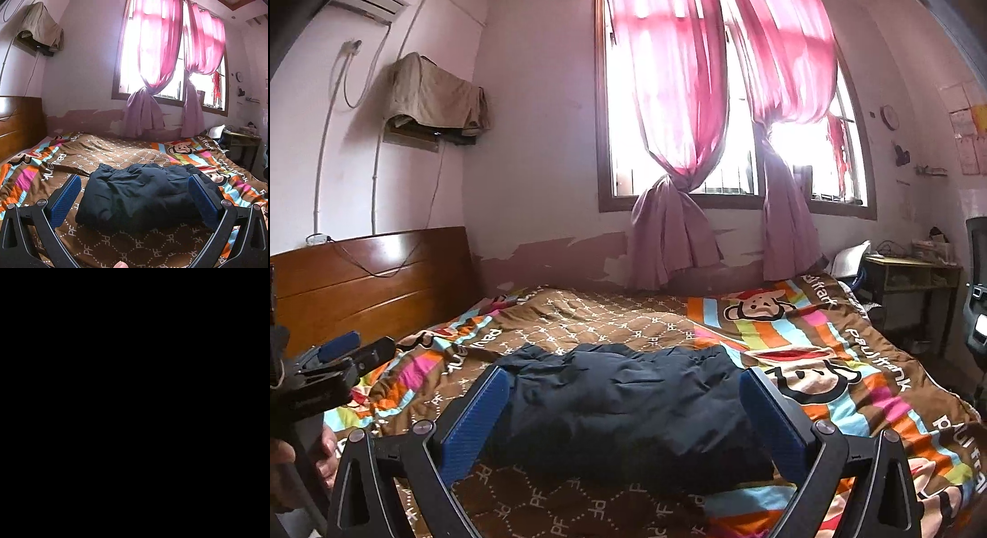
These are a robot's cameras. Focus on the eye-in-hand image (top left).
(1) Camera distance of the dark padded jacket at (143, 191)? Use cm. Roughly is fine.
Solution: 36 cm
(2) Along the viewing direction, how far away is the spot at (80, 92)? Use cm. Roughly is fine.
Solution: 128 cm
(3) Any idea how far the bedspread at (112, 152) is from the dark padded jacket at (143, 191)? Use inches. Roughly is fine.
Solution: 21 in
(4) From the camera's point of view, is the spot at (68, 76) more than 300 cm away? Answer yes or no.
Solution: No
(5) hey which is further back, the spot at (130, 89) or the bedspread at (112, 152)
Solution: The spot at (130, 89)
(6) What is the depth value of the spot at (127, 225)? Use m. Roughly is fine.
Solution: 0.29 m
